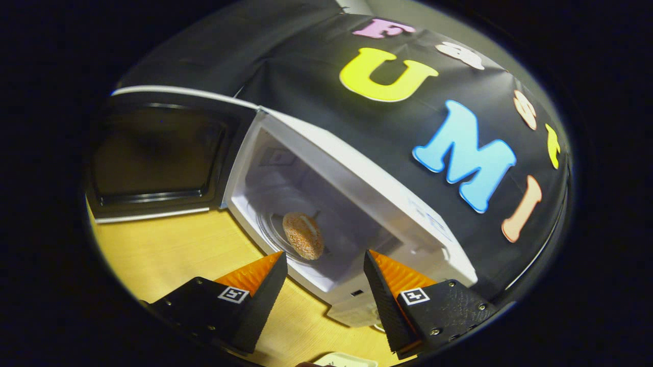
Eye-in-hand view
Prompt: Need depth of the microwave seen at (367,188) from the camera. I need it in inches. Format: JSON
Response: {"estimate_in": 6.6}

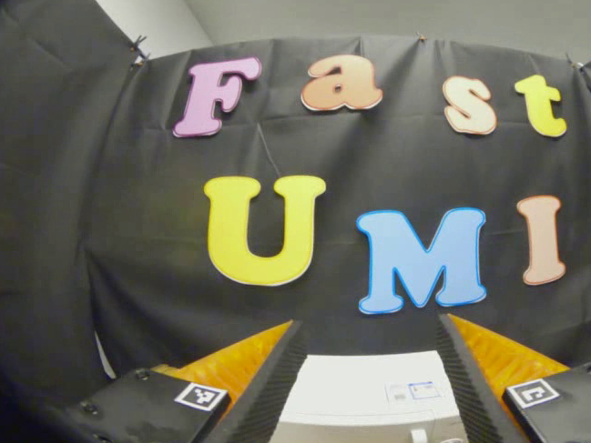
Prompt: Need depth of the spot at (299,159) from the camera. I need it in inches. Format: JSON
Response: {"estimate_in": 32.5}

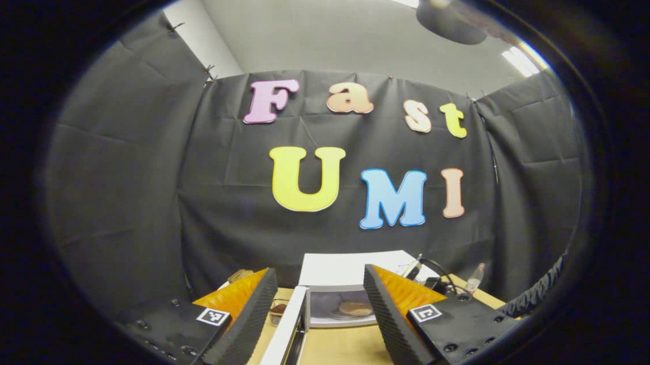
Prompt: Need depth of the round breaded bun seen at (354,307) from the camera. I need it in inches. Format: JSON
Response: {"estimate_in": 21.0}

